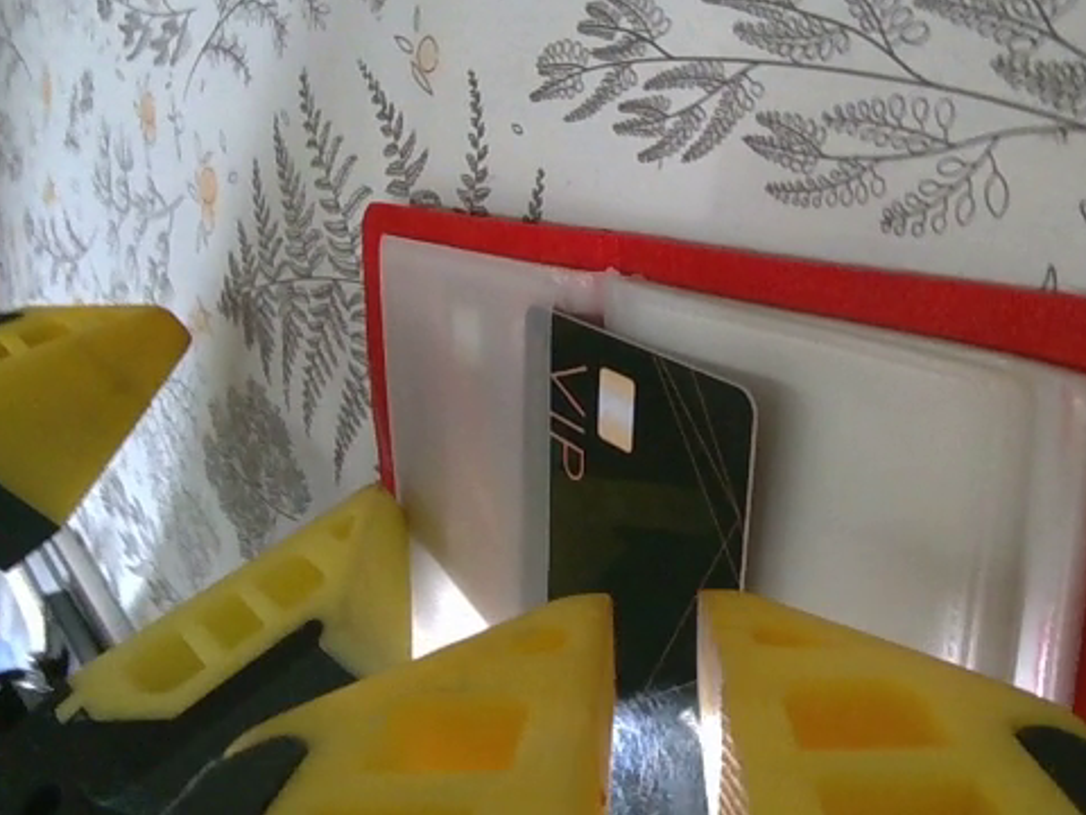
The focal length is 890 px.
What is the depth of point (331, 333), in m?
0.217
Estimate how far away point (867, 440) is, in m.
0.109
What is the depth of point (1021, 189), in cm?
9.9
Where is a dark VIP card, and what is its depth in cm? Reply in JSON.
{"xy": [652, 435], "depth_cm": 12.9}
